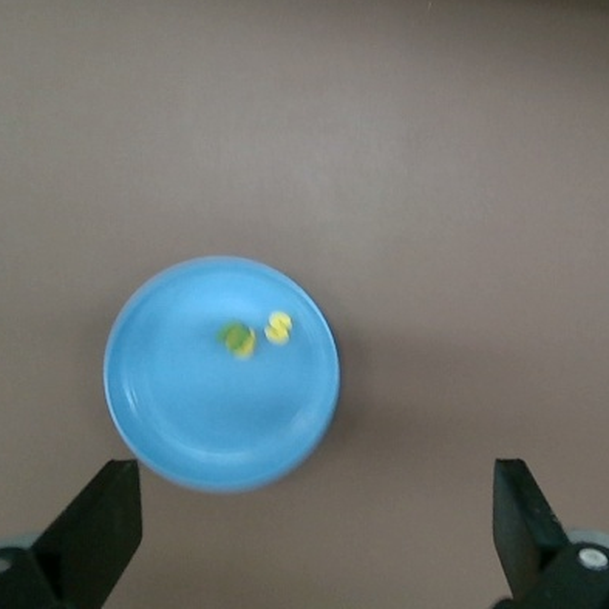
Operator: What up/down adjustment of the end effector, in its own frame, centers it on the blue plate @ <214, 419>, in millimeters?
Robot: Down: 123 millimeters.
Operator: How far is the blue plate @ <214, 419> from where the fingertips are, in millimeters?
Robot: 391 millimeters.
